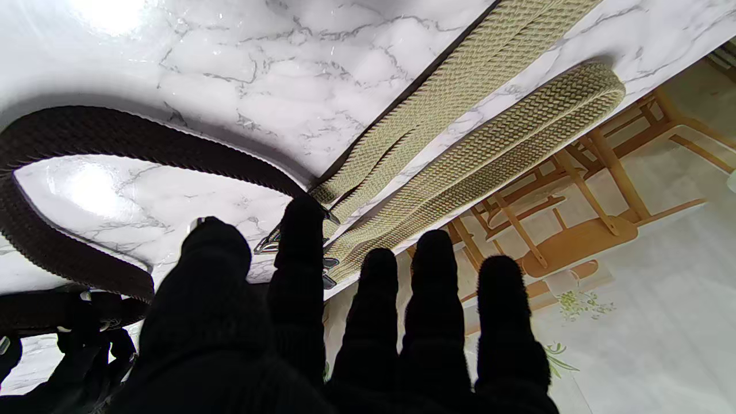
Which is more close to camera, point x=713, y=200 or point x=229, y=167? -> Point x=229, y=167, by the look of it.
What's the spatial distance between point x=33, y=272 and point x=436, y=21? Measure in mm. -> It comes to 382 millimetres.
From the viewpoint of this shot, is point x=165, y=219 under 100 millimetres away? (Y/N) -> N
Distance of point x=652, y=57 from the lens? Measure in mm. -> I'd estimate 293 millimetres.
How far into the scene is point x=33, y=272, counting from the camera? Measure in mm. -> Around 272 millimetres.
Now find how far point x=652, y=57 is from point x=578, y=35. Measure in mm. -> The distance is about 128 millimetres.
Find how much deeper point x=578, y=35 is than point x=436, y=21 in this image. Measure in mm. -> Around 50 millimetres deeper.
